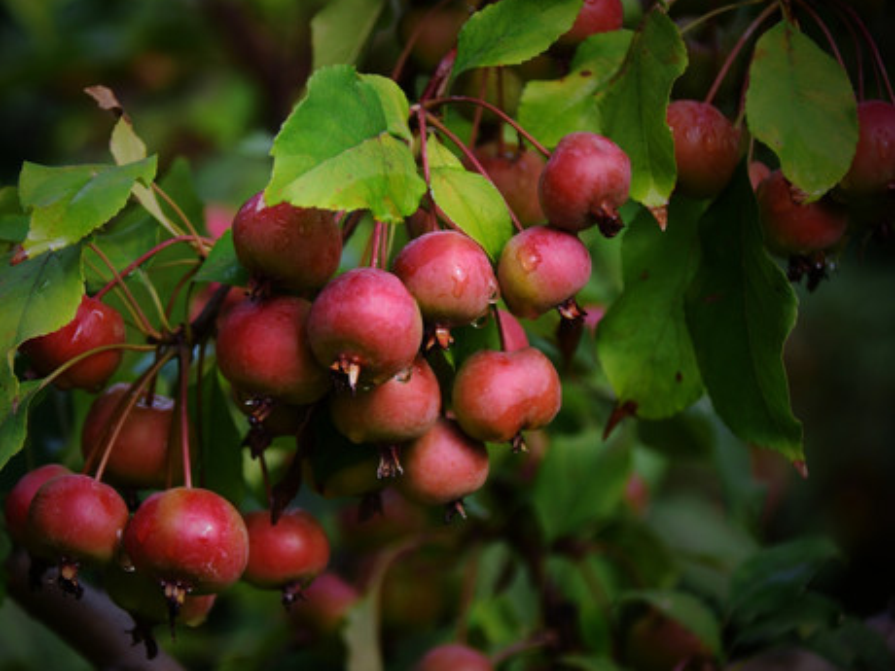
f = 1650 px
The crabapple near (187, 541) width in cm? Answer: about 2.4 centimeters
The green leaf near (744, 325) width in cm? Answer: about 2.3 centimeters
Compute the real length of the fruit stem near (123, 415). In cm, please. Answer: about 3.2 centimeters
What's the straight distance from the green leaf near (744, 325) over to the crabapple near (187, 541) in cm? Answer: about 13.3 centimeters
